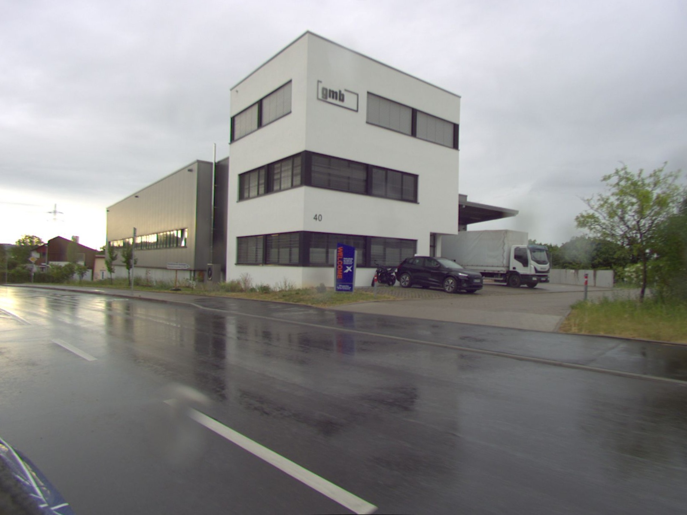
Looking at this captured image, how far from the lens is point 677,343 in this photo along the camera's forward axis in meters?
7.11

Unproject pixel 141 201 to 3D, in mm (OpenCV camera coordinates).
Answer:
(-19681, -5301, 42910)

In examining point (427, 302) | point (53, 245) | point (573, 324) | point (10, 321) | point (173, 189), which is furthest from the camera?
point (53, 245)

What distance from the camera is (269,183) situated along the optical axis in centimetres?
2318

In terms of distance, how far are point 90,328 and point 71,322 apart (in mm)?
930

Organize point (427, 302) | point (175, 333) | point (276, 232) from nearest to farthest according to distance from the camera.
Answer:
point (427, 302) → point (276, 232) → point (175, 333)

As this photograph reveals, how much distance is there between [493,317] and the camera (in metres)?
10.8

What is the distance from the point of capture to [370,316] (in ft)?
39.5

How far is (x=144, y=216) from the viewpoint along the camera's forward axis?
137 feet

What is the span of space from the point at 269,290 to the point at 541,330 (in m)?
12.1

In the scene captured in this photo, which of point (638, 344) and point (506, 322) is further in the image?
point (506, 322)

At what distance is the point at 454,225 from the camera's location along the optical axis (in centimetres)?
2661

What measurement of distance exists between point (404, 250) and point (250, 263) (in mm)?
8847

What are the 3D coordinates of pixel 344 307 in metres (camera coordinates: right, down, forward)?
(0.02, 1.62, 14.23)

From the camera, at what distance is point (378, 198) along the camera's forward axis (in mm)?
22911

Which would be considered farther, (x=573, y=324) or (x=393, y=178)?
(x=393, y=178)

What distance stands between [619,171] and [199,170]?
26227 mm

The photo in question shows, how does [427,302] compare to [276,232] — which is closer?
[427,302]

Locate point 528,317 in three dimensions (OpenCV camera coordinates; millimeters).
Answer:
(4662, 1467, 10564)

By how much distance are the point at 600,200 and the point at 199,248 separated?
25.6m

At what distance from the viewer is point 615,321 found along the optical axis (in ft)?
29.5

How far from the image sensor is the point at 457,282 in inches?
746

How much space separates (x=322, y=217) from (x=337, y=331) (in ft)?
19.4
